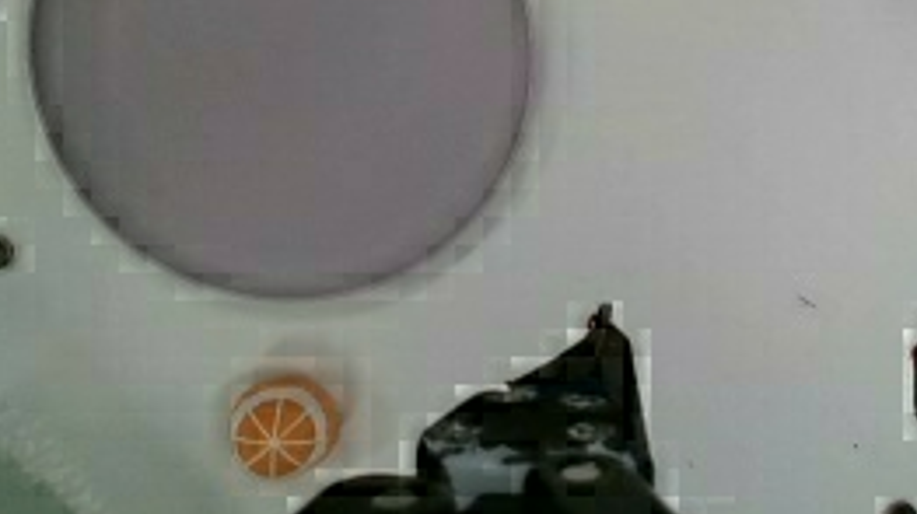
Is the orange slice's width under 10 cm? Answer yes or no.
yes
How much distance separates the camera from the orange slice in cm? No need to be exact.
51 cm
